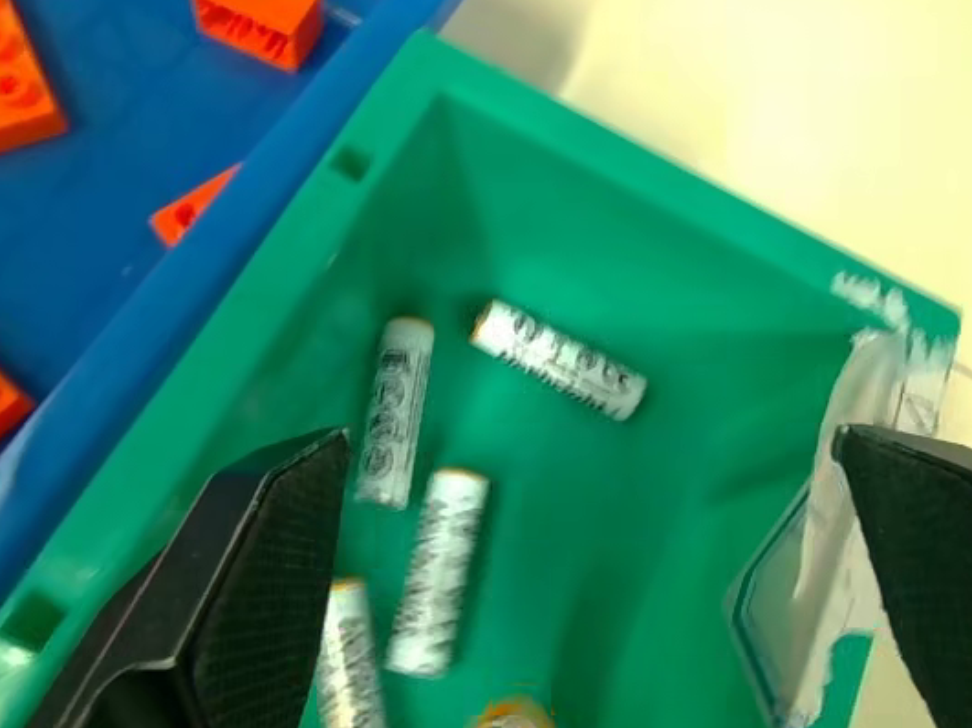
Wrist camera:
Length of the batteries (centimeters)? Format: JSON
=> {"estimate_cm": 5.2}
Give your best guess for how wide the batteries is. (in centimeters) Format: JSON
=> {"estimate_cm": 1.5}
